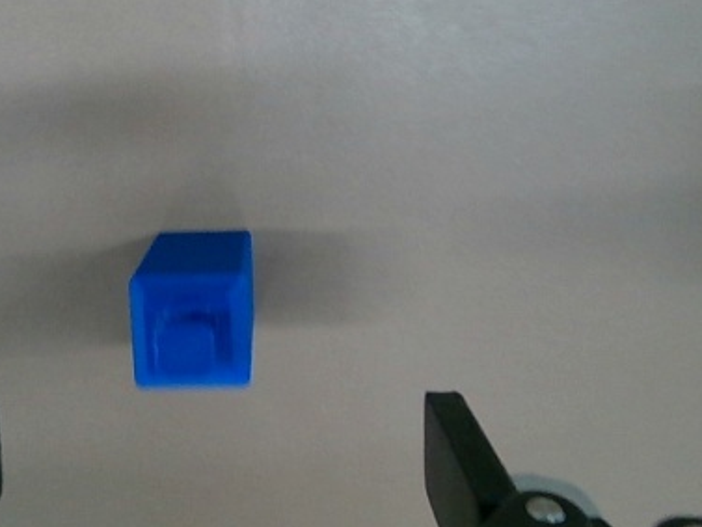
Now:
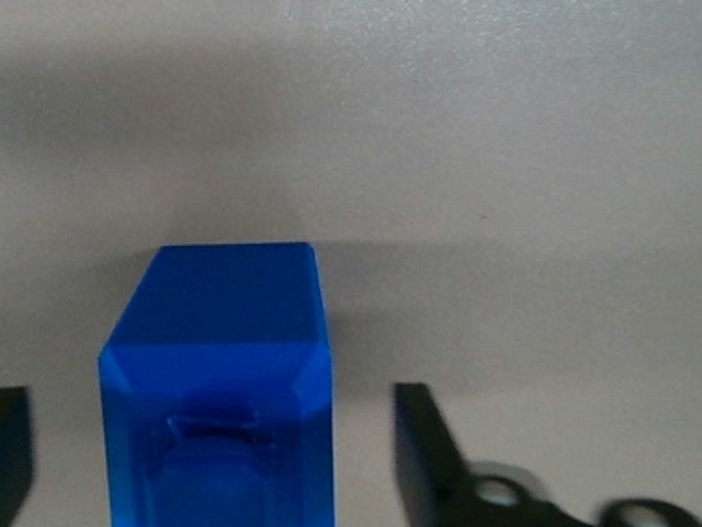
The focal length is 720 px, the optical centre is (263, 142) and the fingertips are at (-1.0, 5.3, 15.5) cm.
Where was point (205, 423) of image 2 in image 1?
[184, 312]
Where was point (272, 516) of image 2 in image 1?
[215, 357]
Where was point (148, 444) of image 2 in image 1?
[154, 323]
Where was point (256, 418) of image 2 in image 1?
[209, 309]
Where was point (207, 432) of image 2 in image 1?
[184, 319]
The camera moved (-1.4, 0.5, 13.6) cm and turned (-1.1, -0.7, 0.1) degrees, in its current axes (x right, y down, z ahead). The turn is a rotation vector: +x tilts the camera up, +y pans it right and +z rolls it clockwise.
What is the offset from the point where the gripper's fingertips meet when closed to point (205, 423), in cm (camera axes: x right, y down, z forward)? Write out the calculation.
Same point in image 1: (184, 312)
Lens distortion: small
Corrected for the turn = (184, 312) rotated by (1.1, 0.7, -0.1) degrees = (193, 297)
Shift in y = 297 - 423 = -126 px
Pixels from centre = 297 - 142 = 155 px
Depth = (focal length × move down - pixels from centre × move ahead) / shift = (720 × 0.5 - 155 × 13.6) / (-126) = (360 - 2108) / (-126) = -1748 / (-126) = 13.9 cm
Right of the camera = (x - centre x) × depth / focal length = (205 - 263) × 13.9 / 720 = -1.1 cm
Down from the camera = (y - centre y) × depth / focal length = (423 - 142) × 13.9 / 720 = 5.4 cm
From the fingertips = (right, down, depth) - fingertips = (-1.1, 5.4, 13.9) - (-1.0, 5.3, 15.5) = (-0.1, 0.1, -1.6) cm
If I closed now, would that point be between the fingertips? yes
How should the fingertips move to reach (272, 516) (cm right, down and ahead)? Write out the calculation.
Same point in image 1: (215, 357)
Lens distortion: small
Corrected for the turn = (215, 357) rotated by (1.1, 0.7, -0.1) degrees = (224, 342)
Shift in y = 342 - 516 = -174 px
Pixels from centre = 342 - 142 = 200 px
Depth = (focal length × move down - pixels from centre × move ahead) / shift = (720 × 0.5 - 200 × 13.6) / (-174) = (360 - 2720) / (-174) = -2360 / (-174) = 13.6 cm
Right of the camera = (x - centre x) × depth / focal length = (272 - 263) × 13.6 / 720 = 0.2 cm
Down from the camera = (y - centre y) × depth / focal length = (516 - 142) × 13.6 / 720 = 7.1 cm
From the fingertips = (right, down, depth) - fingertips = (0.2, 7.1, 13.6) - (-1.0, 5.3, 15.5) = (1.2, 1.8, -1.9) cm
If I closed now, would that point be between the fingertips? maybe
